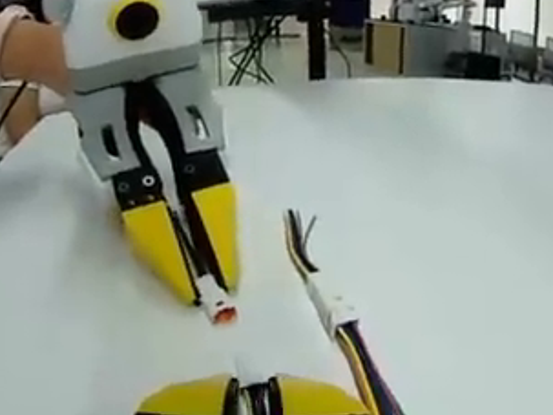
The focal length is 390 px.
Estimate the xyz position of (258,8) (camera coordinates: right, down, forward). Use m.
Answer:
(-0.024, -0.309, 0.541)

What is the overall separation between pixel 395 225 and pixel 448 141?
0.577ft

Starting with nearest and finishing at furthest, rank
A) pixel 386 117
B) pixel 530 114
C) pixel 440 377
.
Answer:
1. pixel 440 377
2. pixel 386 117
3. pixel 530 114

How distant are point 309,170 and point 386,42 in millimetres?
5105

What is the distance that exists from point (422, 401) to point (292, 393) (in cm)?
5.2

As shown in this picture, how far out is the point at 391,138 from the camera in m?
0.347

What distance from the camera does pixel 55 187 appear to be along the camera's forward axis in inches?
10.69

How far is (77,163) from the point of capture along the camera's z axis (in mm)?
316

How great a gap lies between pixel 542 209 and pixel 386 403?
200 mm

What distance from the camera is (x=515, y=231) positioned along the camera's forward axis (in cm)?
20.4

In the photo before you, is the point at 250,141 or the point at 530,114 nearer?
the point at 250,141

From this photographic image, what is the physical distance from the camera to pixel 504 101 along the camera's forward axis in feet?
1.701

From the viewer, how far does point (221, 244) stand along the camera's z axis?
169 mm

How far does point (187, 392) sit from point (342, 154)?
0.807 feet

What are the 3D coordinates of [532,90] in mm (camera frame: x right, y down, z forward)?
(531, -237, 639)

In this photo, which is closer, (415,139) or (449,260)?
(449,260)

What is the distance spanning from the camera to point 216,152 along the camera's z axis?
0.630ft

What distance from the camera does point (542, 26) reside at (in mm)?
4133

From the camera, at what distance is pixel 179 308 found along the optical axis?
0.159 meters

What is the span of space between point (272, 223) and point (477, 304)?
0.392 ft

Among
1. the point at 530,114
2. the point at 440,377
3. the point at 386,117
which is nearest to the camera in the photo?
the point at 440,377

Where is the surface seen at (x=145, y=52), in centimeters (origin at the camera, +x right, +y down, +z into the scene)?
(-6.8, -8.2, 18.2)

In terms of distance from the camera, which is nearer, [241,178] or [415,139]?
[241,178]
